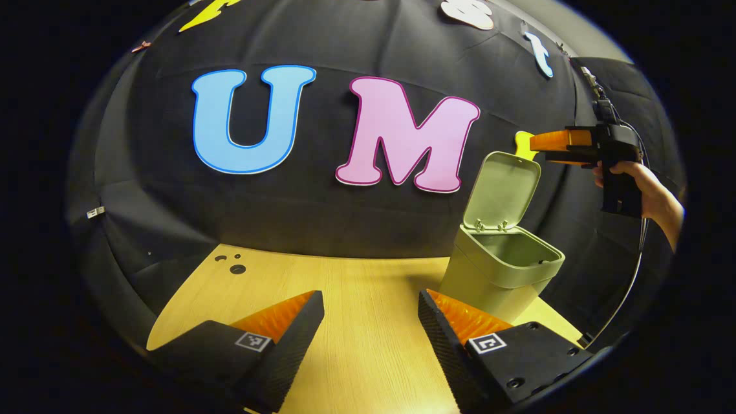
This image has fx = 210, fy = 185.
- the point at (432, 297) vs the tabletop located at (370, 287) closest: point at (432, 297)
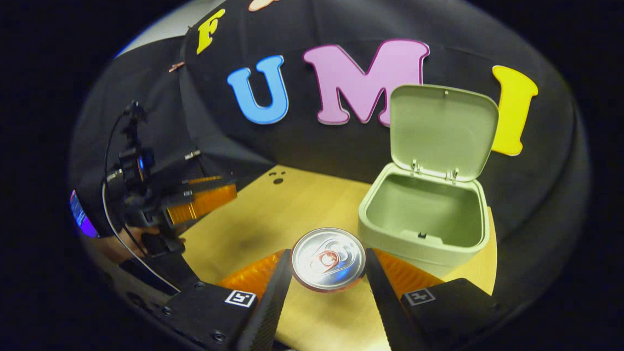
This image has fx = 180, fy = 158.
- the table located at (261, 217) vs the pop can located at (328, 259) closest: pop can
